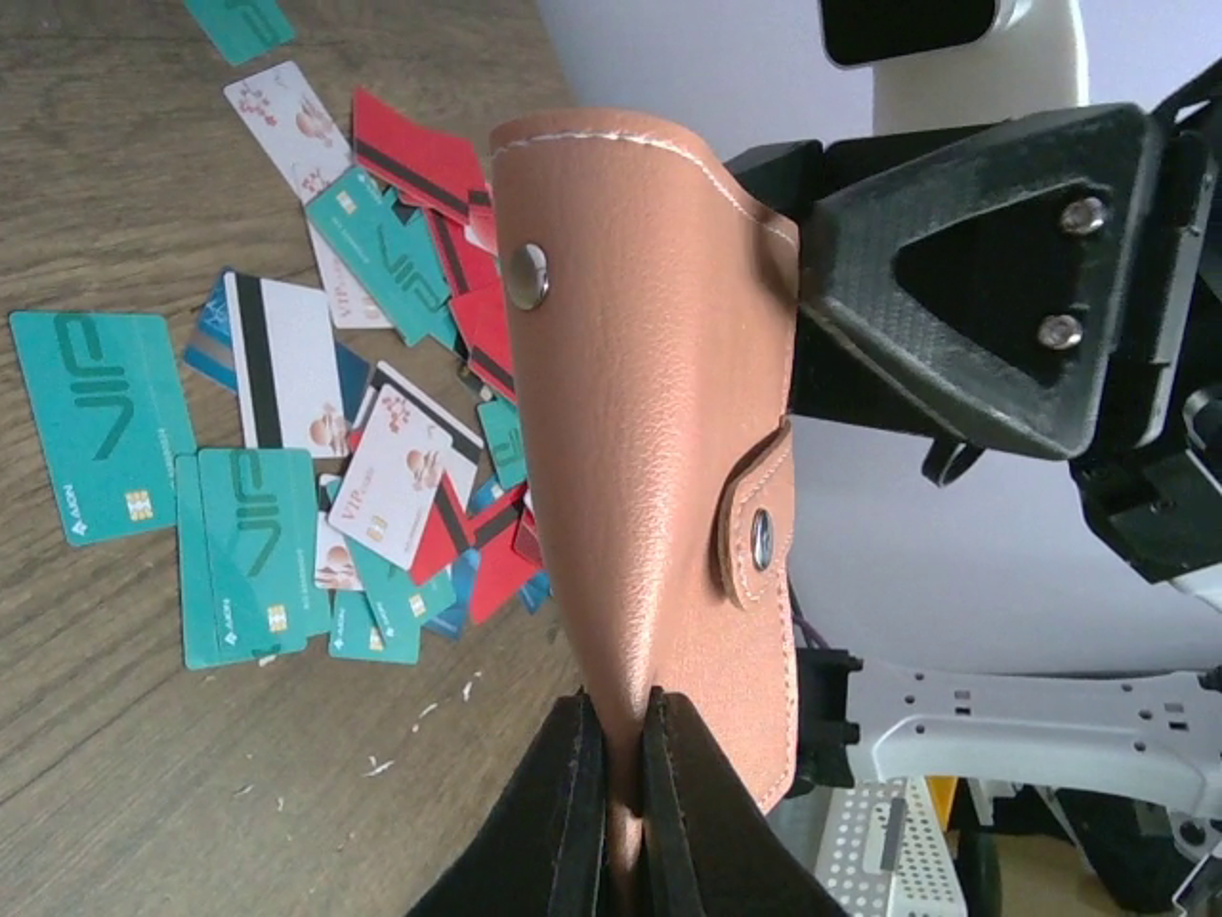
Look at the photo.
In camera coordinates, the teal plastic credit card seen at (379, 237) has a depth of 41 cm.
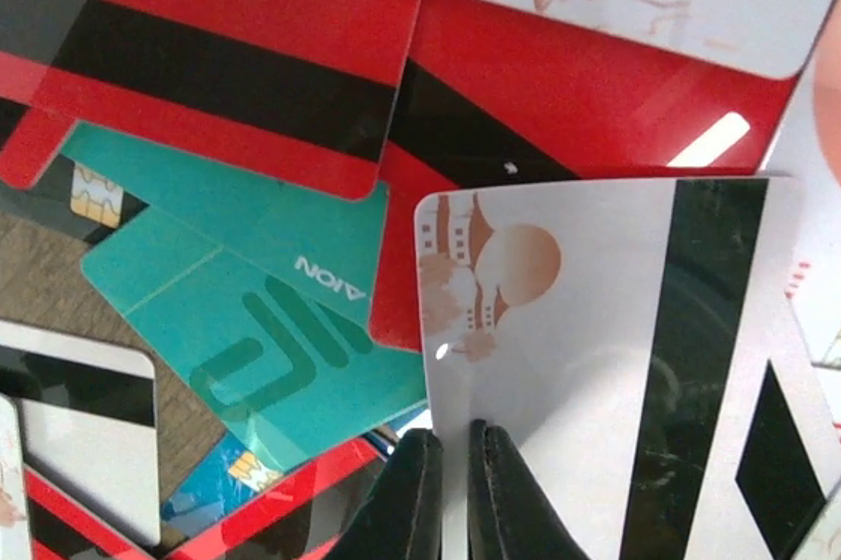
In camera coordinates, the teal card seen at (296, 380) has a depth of 11 cm.
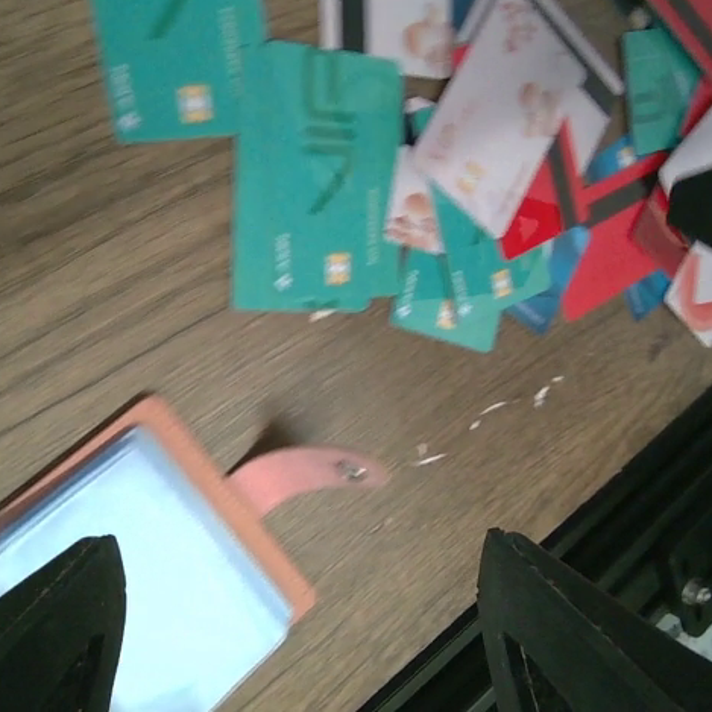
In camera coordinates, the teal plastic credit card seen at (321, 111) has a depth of 21 cm.
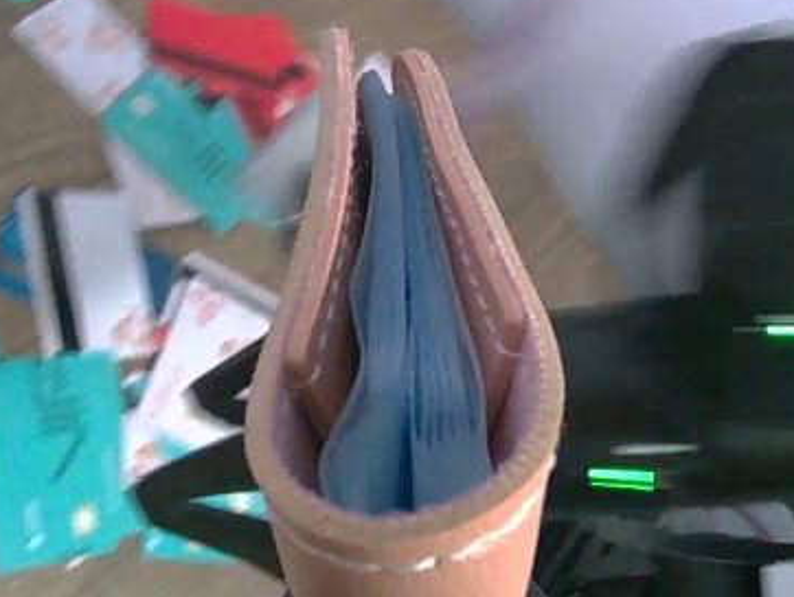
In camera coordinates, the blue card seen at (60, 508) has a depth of 37 cm.
